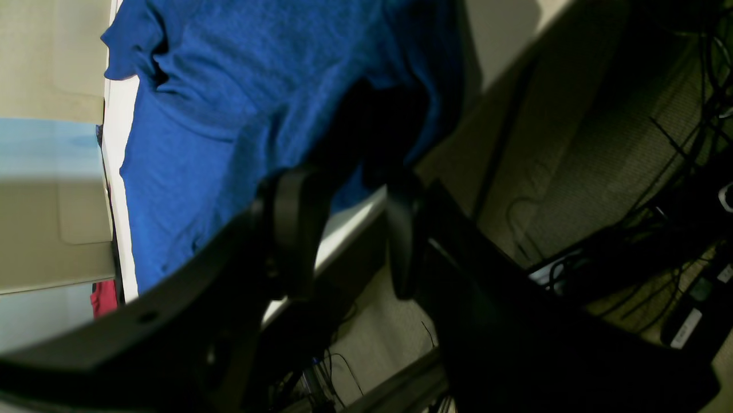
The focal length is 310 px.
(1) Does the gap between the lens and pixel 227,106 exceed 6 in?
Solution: Yes
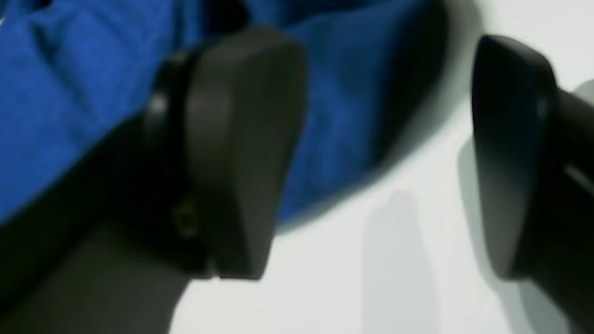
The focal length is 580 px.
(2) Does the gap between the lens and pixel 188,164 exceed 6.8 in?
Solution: No
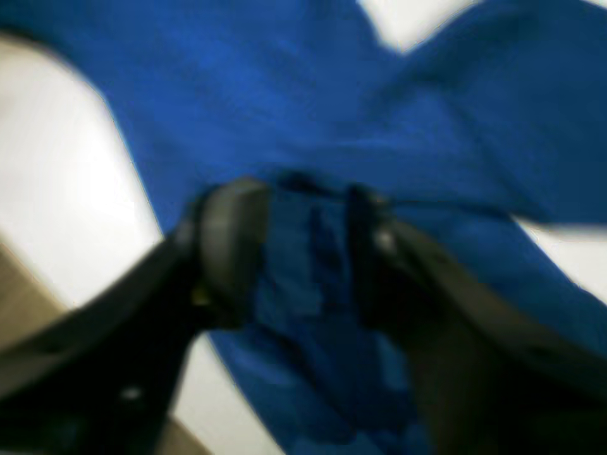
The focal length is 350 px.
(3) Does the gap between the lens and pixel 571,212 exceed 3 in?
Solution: Yes
